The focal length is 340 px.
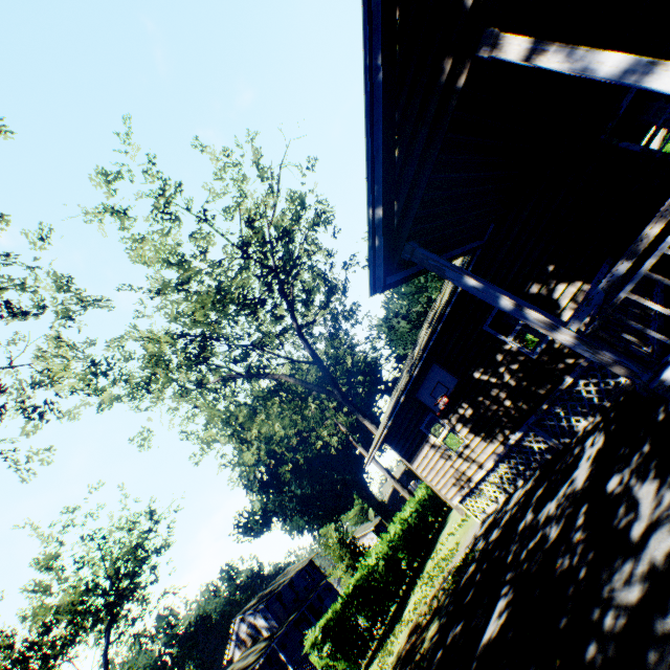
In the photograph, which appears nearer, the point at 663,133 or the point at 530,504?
the point at 530,504

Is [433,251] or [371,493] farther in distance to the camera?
[371,493]

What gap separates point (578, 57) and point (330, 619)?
686 inches

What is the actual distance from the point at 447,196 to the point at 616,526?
5400mm

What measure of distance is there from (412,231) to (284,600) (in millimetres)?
51664

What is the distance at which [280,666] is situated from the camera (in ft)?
119

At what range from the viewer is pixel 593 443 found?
7688 millimetres

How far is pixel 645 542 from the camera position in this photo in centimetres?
400

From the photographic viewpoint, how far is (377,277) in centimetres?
510

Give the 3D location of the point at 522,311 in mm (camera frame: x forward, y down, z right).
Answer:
(4379, -308, 2456)

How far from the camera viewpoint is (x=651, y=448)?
17.4 ft

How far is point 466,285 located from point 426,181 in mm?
1541

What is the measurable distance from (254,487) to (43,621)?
21277 mm

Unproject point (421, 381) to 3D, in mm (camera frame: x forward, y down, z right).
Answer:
(12195, 1696, 3144)

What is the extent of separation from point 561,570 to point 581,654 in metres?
1.74

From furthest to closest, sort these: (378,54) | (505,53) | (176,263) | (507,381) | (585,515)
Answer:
(176,263) > (507,381) > (585,515) > (378,54) > (505,53)

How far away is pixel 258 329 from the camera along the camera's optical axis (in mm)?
21297

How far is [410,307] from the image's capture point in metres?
56.5

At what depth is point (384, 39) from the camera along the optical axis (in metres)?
3.94

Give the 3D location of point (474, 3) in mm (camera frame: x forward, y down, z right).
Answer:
(3633, -3593, 1516)

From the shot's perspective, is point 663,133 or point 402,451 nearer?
point 402,451

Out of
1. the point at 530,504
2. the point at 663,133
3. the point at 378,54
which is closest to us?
the point at 378,54

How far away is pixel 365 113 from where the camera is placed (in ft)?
13.9
